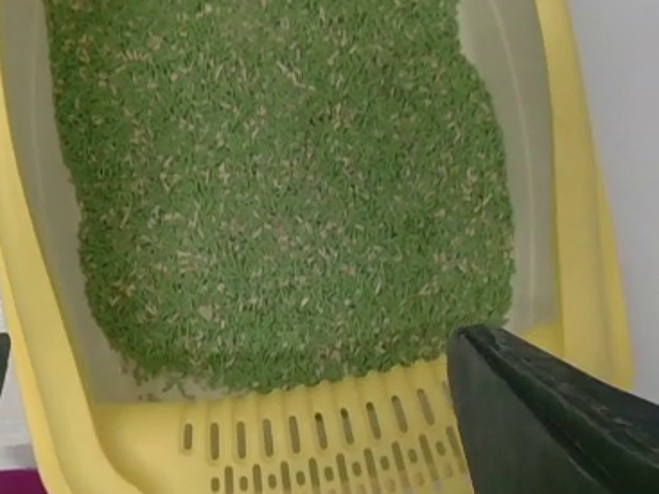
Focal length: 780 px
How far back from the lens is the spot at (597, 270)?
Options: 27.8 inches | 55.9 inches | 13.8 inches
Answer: 13.8 inches
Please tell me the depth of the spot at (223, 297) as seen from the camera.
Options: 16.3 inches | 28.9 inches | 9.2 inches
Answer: 16.3 inches
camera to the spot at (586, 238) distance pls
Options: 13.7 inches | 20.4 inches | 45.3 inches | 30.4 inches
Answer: 13.7 inches
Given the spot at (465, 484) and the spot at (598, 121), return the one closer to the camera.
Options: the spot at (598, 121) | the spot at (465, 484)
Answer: the spot at (465, 484)
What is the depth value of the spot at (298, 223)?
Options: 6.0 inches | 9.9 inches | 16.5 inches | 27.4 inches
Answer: 16.5 inches
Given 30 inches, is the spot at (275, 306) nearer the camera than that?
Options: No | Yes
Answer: Yes
